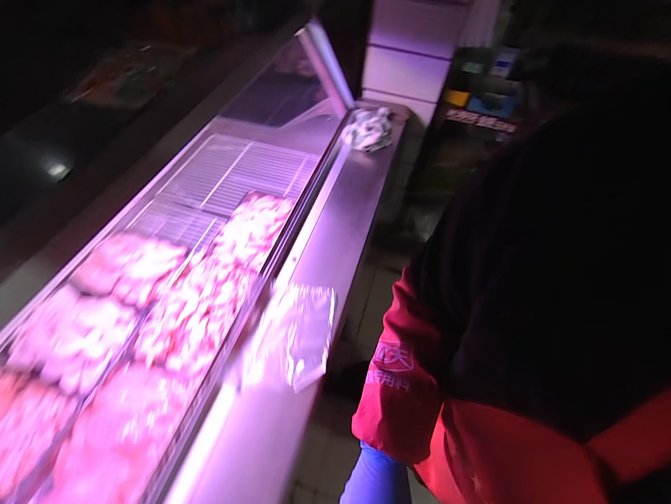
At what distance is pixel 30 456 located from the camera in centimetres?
68.6

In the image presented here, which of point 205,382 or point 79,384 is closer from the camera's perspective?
point 205,382

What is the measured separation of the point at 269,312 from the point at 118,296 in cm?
59.6

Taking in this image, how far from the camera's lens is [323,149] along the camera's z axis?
1.48 meters

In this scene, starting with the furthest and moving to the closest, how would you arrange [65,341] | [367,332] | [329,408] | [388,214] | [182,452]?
[388,214] > [367,332] > [329,408] > [65,341] > [182,452]

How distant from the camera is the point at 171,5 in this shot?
0.56 meters

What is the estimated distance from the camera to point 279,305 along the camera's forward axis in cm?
66.6

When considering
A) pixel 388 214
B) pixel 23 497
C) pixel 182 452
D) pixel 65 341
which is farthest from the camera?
pixel 388 214

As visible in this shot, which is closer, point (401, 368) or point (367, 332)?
point (401, 368)

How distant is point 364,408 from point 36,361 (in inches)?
38.21

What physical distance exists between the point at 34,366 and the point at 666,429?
3.953 feet

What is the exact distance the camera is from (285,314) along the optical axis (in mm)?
656

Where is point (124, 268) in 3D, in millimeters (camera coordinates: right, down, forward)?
(-662, 52, 901)

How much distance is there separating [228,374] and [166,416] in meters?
0.33

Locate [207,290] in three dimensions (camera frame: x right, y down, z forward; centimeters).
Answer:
(-39.0, 11.6, 87.1)

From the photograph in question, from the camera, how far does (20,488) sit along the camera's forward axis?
2.141 ft

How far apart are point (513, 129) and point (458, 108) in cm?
22.7

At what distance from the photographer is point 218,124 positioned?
129.7 centimetres

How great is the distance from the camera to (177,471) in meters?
0.49

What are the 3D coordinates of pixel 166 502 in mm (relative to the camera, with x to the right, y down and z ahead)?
(-275, 408, 466)

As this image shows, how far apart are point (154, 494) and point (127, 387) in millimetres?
416

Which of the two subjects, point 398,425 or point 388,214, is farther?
point 388,214

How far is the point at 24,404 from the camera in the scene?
29.27 inches
